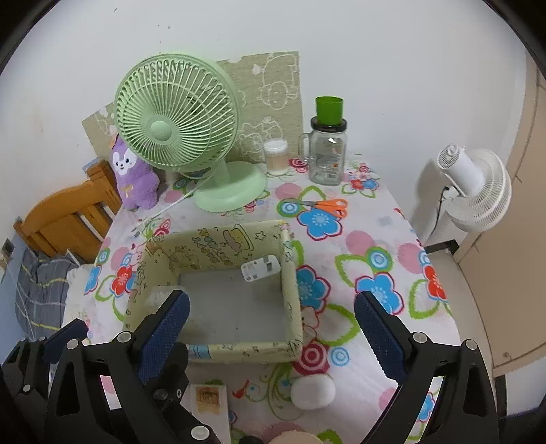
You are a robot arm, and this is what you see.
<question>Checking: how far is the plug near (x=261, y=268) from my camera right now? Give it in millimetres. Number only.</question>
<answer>257</answer>
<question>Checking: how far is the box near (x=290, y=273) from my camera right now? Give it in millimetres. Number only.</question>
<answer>210</answer>
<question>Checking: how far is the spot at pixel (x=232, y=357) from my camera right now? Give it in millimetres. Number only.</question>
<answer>167</answer>
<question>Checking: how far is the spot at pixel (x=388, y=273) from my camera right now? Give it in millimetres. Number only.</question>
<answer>291</answer>
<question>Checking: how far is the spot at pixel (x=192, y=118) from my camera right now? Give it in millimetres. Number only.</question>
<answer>234</answer>
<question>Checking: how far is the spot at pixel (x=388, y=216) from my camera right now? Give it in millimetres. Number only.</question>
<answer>367</answer>
